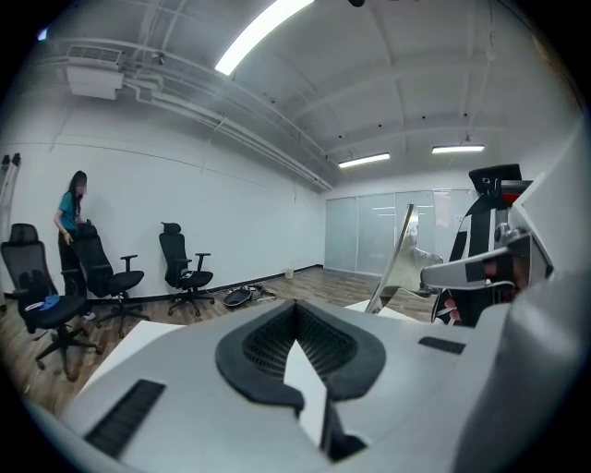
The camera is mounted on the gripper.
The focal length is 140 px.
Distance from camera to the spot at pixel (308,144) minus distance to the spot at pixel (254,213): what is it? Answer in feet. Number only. 1.7
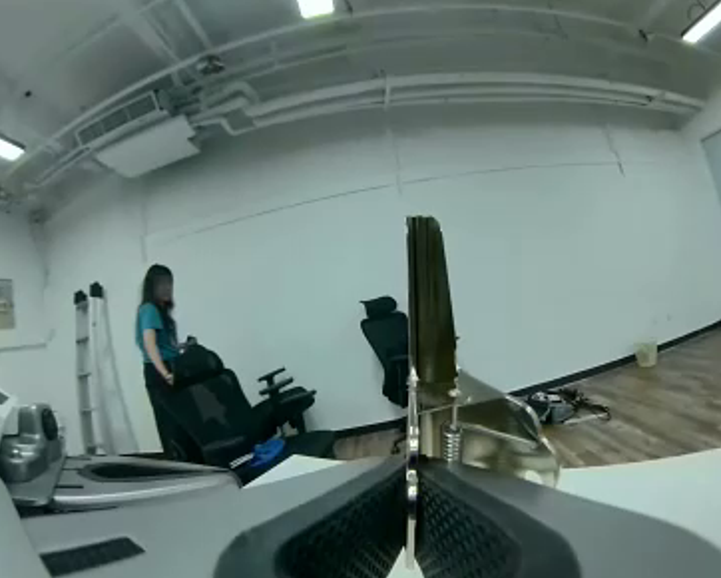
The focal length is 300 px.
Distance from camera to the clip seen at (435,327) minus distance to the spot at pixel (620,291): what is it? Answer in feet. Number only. -7.1
